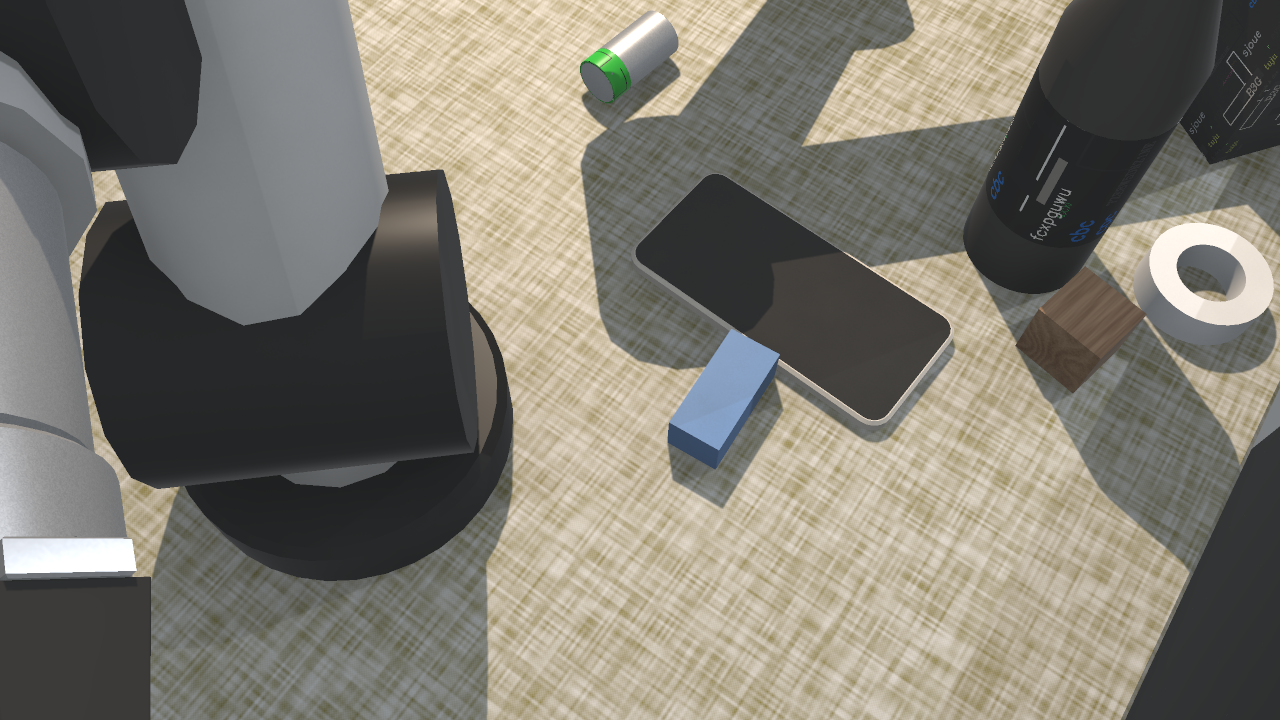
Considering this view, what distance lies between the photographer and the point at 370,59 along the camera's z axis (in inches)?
23.72

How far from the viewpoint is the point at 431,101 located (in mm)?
589

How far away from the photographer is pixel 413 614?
45.8cm

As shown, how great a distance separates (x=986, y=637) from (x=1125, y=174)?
200 mm

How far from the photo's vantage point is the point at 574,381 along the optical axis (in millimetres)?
511

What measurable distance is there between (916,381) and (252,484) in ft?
0.958

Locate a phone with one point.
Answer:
[794, 298]

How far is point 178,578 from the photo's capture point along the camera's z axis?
1.524 feet

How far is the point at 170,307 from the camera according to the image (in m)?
0.360

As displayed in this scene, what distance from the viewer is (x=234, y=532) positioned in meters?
0.440

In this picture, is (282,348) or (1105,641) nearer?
(282,348)

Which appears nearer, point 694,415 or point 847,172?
point 694,415

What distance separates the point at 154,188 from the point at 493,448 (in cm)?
17.7

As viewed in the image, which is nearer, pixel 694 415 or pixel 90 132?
pixel 90 132

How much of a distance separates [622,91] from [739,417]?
0.657 ft

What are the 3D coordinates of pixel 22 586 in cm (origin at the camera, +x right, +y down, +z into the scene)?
(-8.3, 3.1, 14.8)

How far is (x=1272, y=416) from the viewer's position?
1.461m

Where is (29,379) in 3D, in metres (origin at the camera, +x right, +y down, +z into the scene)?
(-0.107, 0.003, 0.194)
